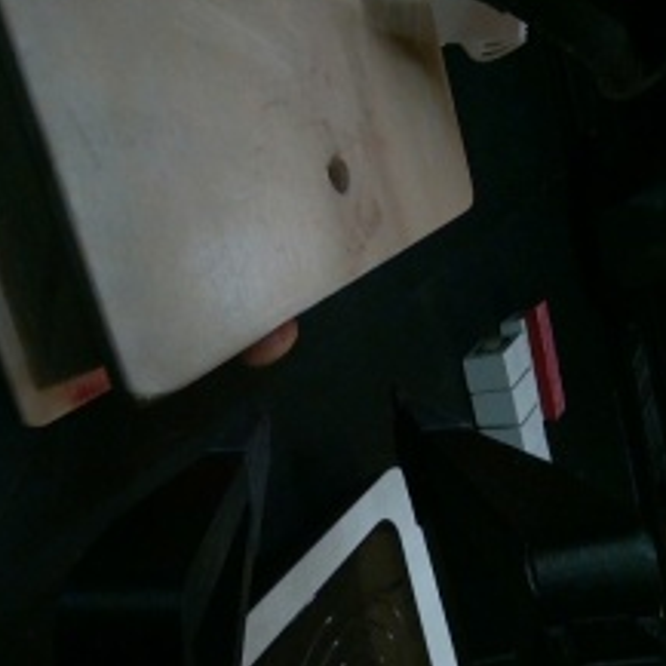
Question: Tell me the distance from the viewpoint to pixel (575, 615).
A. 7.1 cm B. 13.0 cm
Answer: A

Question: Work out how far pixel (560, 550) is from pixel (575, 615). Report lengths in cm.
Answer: 0.7 cm

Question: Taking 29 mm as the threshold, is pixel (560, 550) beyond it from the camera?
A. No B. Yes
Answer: B

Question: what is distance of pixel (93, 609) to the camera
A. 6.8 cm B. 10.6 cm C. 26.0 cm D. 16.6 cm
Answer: A

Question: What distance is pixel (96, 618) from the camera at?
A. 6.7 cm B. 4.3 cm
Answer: A

